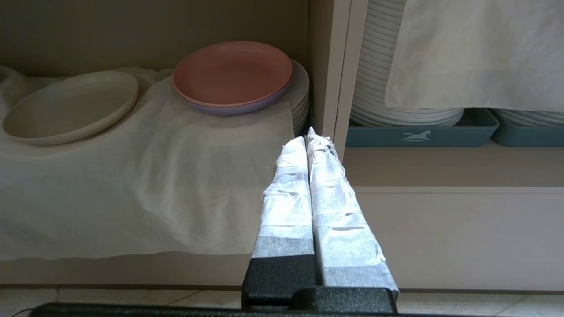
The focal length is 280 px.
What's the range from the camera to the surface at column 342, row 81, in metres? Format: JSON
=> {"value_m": 0.301}
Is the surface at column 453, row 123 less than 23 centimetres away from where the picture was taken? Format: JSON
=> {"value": false}
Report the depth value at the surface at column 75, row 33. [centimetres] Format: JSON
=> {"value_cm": 59.5}
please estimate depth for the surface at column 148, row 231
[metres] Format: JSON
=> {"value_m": 0.438}
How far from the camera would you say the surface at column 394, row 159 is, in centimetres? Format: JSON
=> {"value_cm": 46.1}
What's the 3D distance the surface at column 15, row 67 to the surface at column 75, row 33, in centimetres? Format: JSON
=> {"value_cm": 19.6}
